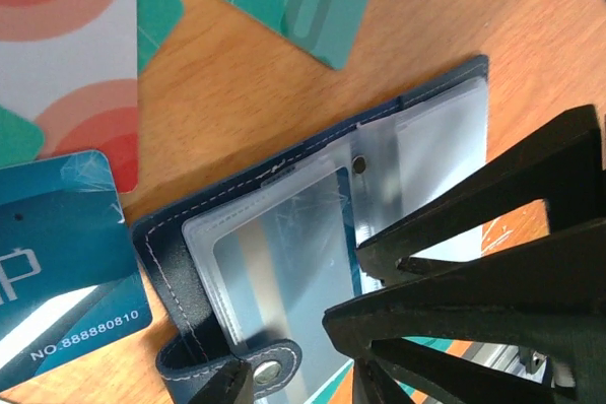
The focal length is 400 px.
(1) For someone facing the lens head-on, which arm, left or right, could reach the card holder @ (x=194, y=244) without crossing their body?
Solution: Right.
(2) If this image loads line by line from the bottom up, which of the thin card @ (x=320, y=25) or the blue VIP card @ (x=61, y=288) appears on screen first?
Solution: The blue VIP card.
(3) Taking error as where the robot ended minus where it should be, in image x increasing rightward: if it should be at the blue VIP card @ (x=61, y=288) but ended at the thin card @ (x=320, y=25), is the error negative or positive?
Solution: Positive.
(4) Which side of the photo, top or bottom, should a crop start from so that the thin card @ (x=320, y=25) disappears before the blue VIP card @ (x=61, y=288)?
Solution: Top.
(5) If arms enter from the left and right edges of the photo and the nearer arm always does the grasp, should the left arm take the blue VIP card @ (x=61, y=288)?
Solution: Yes.
